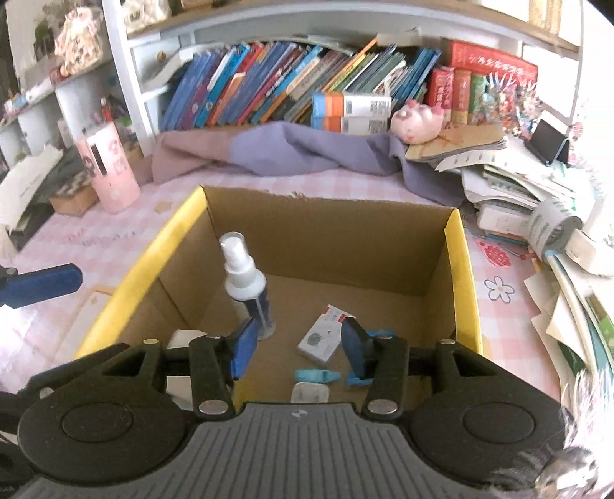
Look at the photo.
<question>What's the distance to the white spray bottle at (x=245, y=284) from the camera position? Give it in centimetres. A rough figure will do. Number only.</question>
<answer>22</answer>
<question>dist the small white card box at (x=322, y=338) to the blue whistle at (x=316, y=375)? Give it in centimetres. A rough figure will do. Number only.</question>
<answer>4</answer>
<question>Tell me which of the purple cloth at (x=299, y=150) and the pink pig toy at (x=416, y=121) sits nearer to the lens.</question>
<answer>pink pig toy</answer>
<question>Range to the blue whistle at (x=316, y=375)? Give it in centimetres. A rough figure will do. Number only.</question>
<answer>23</answer>
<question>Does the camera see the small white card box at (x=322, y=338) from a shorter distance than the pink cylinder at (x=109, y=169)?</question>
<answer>yes</answer>
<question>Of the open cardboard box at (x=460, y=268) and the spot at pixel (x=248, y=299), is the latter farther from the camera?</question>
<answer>yes</answer>
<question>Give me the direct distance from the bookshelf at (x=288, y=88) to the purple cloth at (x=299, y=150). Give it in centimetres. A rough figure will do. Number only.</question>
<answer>16</answer>
